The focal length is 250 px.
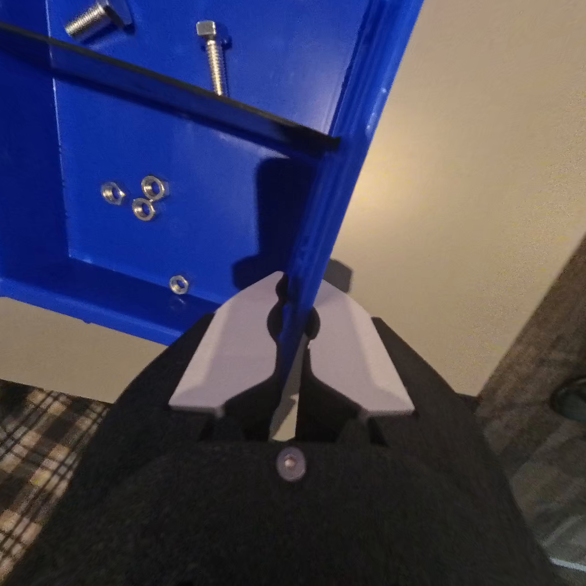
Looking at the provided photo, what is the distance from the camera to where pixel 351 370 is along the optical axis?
73mm

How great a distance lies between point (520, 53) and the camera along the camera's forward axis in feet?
0.445

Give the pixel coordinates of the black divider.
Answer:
(190,108)

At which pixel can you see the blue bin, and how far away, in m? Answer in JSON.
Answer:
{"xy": [320, 254], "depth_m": 0.093}

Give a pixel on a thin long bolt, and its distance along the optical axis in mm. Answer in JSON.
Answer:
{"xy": [213, 58], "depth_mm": 142}

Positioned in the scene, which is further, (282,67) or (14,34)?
(282,67)

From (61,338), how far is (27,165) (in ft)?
0.554

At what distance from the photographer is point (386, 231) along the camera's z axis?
0.180 m

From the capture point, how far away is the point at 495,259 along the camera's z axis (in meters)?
0.179

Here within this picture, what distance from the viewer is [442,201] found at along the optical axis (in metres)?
0.168

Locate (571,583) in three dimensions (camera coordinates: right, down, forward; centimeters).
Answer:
(185.2, 193.1, 163.5)

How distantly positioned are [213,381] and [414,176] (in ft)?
0.571

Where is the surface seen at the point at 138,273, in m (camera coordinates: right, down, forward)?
(-0.130, -0.017, 0.207)

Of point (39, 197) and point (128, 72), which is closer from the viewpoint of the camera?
point (128, 72)

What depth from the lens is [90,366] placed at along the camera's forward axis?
0.859 feet

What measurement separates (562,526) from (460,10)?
2.470 meters

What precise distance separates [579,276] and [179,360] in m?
1.320

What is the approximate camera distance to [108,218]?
19.2 cm

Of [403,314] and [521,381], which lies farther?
[521,381]

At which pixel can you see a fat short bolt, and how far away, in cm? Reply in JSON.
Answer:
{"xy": [92, 23], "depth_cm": 14.2}

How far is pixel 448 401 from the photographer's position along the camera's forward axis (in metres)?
0.066
